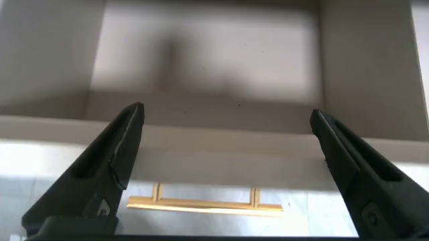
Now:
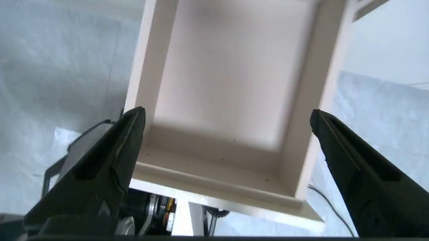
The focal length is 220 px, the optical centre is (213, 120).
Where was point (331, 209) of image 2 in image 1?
out of view
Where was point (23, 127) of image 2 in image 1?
out of view
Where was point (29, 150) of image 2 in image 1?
out of view
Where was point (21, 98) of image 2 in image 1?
out of view
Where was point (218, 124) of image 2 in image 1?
out of view
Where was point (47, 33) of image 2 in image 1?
out of view
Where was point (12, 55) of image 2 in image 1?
out of view
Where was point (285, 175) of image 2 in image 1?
out of view
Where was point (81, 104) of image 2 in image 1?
out of view
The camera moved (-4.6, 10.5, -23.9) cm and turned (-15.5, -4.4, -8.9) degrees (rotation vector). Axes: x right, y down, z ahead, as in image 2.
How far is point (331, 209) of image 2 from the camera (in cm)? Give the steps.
In image 1: out of view, so can't triangulate
Estimated depth ≈ 93.5 cm
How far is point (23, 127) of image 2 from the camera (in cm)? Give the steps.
In image 1: out of view, so can't triangulate
Estimated depth ≈ 94.3 cm
